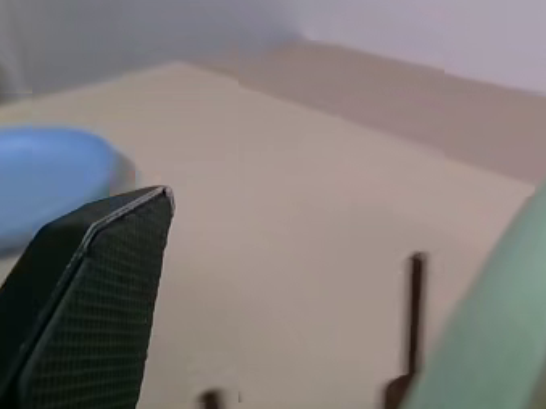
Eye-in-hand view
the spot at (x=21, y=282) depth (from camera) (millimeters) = 70
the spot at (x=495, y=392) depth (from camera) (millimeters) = 77
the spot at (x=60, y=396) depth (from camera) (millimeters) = 66
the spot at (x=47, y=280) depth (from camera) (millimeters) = 69
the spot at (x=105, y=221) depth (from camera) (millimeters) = 81
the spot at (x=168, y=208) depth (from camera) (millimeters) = 104
